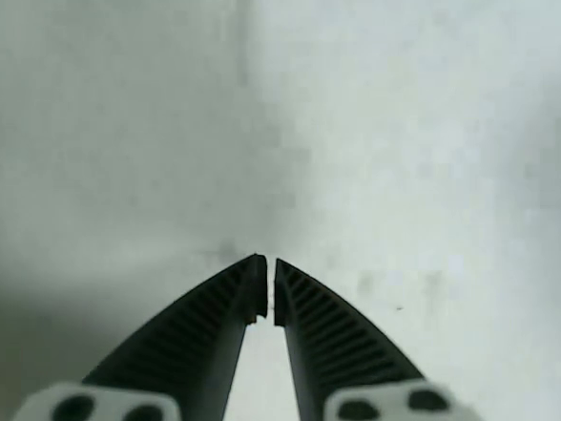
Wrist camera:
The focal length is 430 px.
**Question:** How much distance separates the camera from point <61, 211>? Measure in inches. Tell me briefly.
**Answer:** Around 5.1 in.

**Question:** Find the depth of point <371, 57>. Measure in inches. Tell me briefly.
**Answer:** About 4.9 in.

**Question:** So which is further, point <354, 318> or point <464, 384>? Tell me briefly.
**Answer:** Point <464, 384> is further away.

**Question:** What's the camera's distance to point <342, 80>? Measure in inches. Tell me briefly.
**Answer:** The camera is 4.9 in from point <342, 80>.

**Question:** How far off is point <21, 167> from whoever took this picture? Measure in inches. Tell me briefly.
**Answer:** It's about 5.0 in away.

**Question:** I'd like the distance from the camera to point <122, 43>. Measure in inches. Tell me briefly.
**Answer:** The depth is 4.7 in.

